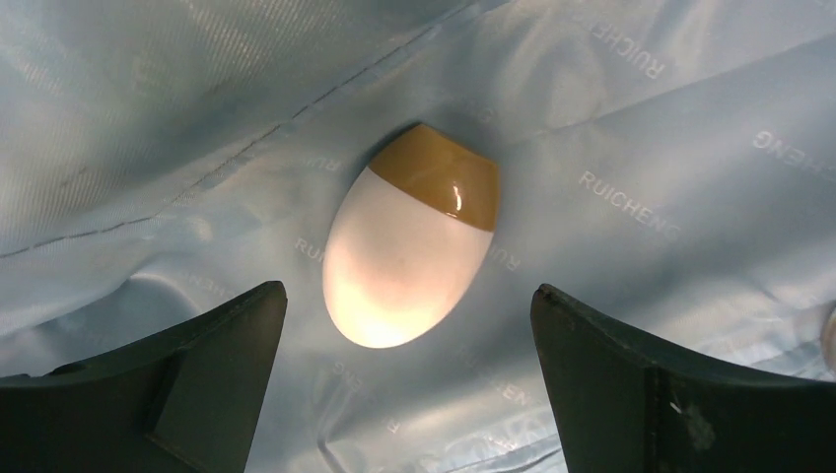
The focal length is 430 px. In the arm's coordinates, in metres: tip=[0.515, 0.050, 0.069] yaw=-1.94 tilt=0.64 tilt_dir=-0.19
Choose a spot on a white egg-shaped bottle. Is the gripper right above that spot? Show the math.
White egg-shaped bottle: at (413, 226)
Spot straight below the gripper: (412, 272)
Gap right in the image ≈ 0.000 m
Gap up in the image ≈ 0.019 m
Image right, in the arm's axes = (cos(yaw), sin(yaw)) = (cos(-1.94), sin(-1.94)) = (-0.361, -0.933)
Image up, in the arm's axes = (-sin(yaw), cos(yaw)) = (0.933, -0.361)
Move = gap right × image right + gap up × image up = 0.000 × (-0.361, -0.933) + 0.019 × (0.933, -0.361) = (0.018, -0.007) m
Goal = tip + move = (0.515, 0.050) + (0.018, -0.007) = (0.533, 0.043) m
Length of the move = √(0.018² + (-0.007)²) = 0.019 m
Lined up (within 0.02 m)? 0.019 < 0.02, so yes
